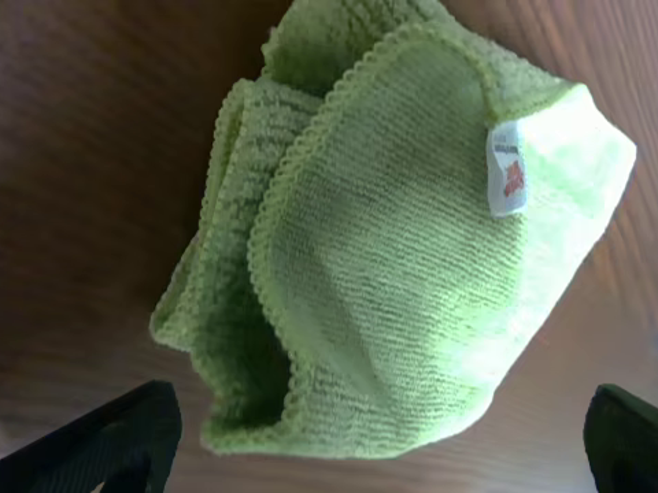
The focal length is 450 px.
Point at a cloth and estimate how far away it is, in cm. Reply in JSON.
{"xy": [354, 322], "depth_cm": 11.3}
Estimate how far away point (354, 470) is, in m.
0.19
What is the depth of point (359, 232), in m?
0.11
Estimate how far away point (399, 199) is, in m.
0.11
